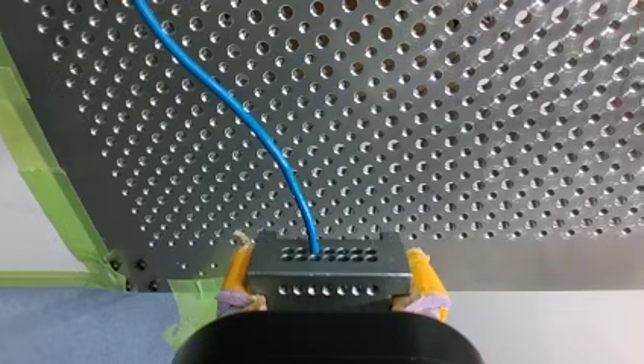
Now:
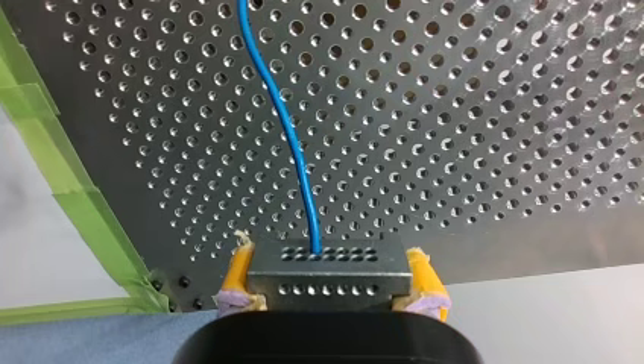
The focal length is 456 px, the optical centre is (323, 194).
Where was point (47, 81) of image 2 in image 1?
[20, 66]
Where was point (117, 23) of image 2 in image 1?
[92, 22]
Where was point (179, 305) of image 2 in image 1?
[136, 285]
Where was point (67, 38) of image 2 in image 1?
[41, 29]
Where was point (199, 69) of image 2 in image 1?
[168, 73]
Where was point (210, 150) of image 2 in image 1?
[173, 148]
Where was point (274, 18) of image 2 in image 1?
[242, 37]
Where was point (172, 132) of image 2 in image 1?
[138, 128]
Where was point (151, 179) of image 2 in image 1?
[115, 168]
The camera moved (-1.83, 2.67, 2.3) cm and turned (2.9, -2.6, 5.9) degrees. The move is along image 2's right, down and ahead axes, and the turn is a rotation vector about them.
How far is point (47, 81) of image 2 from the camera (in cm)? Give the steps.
Match in image 1: (20, 66)
Lens distortion: small
Without the rotation = (20, 66) rotated by (-2.9, 2.6, -5.9) degrees = (42, 123)
Disparity in y = 123 − 81 = 42 px
Pixels from centre = 123 − 194 = -71 px
Depth = (focal length × move down − pixels from centre × move ahead) / disparity = (456 × 2.67 − (-71) × 2.3) / 42 = (1217.52 − (-163.3)) / 42 = 1380.82 / 42 = 32.9 cm
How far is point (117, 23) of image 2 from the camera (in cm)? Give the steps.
Match in image 1: (92, 22)
Lens distortion: small
Without the rotation = (92, 22) rotated by (-2.9, 2.6, -5.9) degrees = (106, 74)
Disparity in y = 74 − 23 = 51 px
Pixels from centre = 74 − 194 = -120 px
Depth = (focal length × move down − pixels from centre × move ahead) / disparity = (456 × 2.67 − (-120) × 2.3) / 51 = (1217.52 − (-276)) / 51 = 1493.52 / 51 = 29.3 cm
